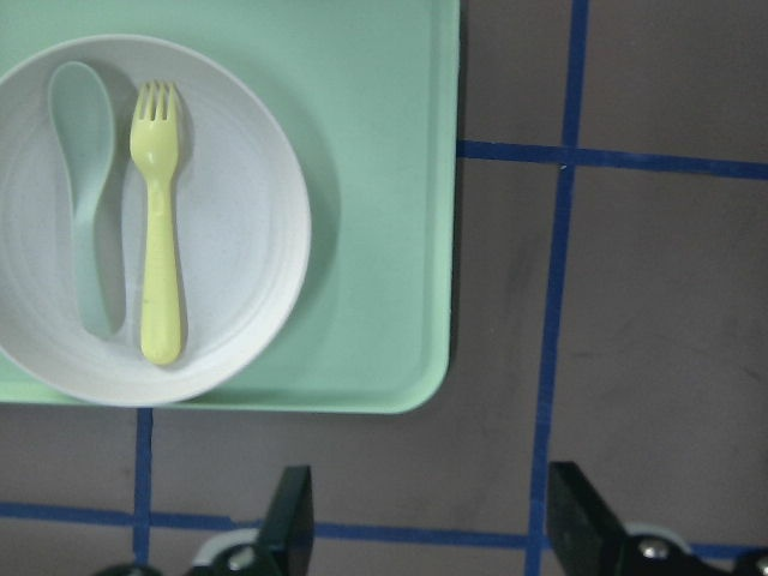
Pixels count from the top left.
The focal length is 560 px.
**Could you tell me the side and height adjustment to line the gripper up with the grey-green spoon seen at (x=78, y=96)? Report lengths in cm.**
left: 18.4 and up: 14.9

**Could you tell me the side and height adjustment to line the gripper up with the plate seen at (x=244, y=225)? Report lengths in cm.**
left: 9.7 and up: 7.8

**Could you tell me the side and height adjustment to line the gripper up with the fork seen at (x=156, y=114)? Report lengths in cm.**
left: 14.2 and up: 14.0

**Along the line the hand is pointing, how far ahead of the fingertips does the grey-green spoon lie? Report lengths in cm. Digits only.**
16.1

